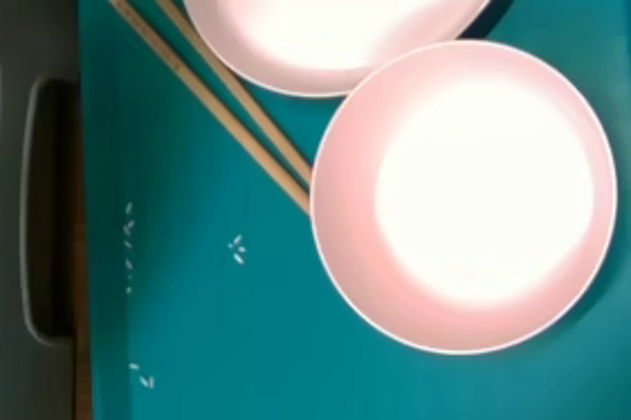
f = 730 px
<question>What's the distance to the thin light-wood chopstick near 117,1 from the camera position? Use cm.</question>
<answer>about 41.8 centimetres</answer>
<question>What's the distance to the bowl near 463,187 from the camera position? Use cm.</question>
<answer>about 31.9 centimetres</answer>
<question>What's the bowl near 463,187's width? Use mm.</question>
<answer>about 122 millimetres</answer>
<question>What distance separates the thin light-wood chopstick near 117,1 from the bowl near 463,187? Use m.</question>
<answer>about 0.233 metres</answer>
